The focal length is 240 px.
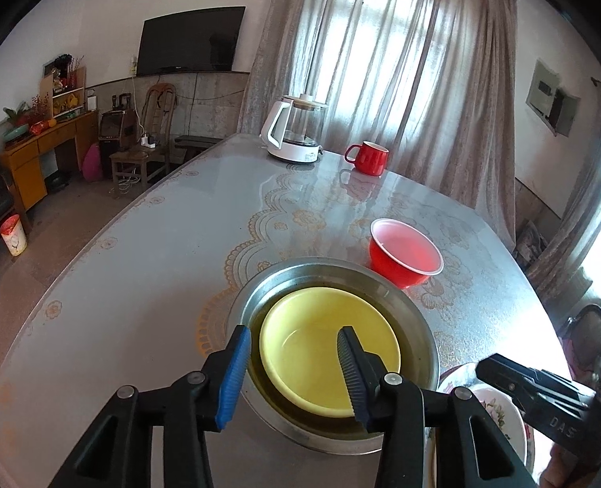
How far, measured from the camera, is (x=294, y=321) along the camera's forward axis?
21.0 centimetres

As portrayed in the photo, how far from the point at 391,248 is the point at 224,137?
188.5 centimetres

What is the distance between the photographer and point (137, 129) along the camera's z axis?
1.723 meters

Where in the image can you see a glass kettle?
(295, 133)

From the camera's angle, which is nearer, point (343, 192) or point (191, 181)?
point (191, 181)

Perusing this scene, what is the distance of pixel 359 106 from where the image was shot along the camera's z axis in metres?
1.526

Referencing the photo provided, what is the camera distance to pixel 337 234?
0.386 metres

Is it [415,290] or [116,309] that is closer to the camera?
[116,309]

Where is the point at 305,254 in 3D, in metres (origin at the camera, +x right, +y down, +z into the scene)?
(0.007, 0.013, 0.325)

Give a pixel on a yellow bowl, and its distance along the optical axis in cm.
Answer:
[315, 347], 20.8 cm

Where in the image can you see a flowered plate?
(497,410)

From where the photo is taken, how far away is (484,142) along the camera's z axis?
1.287 meters

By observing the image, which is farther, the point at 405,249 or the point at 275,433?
the point at 405,249

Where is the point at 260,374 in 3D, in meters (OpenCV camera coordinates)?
(-0.028, 0.091, 0.151)

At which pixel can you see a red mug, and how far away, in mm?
(368, 157), 653 mm

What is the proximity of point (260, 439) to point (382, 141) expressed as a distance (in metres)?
1.899

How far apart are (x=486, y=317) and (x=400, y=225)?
0.223 metres

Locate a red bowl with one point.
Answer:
(406,256)

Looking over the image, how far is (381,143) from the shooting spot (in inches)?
65.75

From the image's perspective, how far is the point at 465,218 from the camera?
0.664 metres

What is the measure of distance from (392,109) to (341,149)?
0.512 m

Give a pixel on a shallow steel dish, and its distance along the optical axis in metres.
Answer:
(414,307), 0.214 metres

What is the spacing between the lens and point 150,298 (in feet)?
0.696
